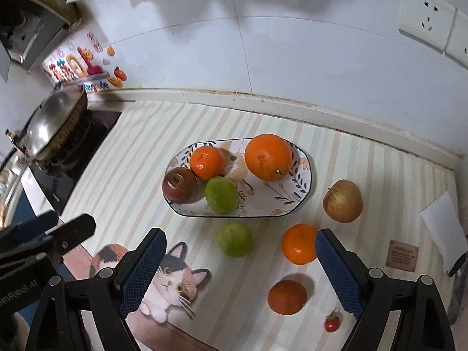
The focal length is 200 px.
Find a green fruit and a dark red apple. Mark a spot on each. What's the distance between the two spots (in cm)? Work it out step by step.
Green fruit: at (221, 194), depth ≈ 31.8 cm
Dark red apple: at (179, 185), depth ≈ 32.8 cm
Gap across the image ≈ 7.3 cm
Depth gap = 32.8 - 31.8 = 1.0 cm
Total distance = √(gap across the image² + depth gap²) = √(7.3² + 1.0²) = 7.4 cm
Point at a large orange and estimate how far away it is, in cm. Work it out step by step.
Position in the image: (268, 157)
Edges: (251, 139), (286, 174)
Size in pixels = √((286 - 251)² + (174 - 139)²) = 49 px
Actual size ≈ 7.9 cm
Depth = focal length · actual size / size in pixels = 200 · 7.9 / 49 = 32.2 cm
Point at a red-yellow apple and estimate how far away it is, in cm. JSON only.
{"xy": [342, 201], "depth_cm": 27.1}
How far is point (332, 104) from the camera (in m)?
0.364
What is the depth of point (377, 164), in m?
0.345
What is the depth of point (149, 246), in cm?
9.0
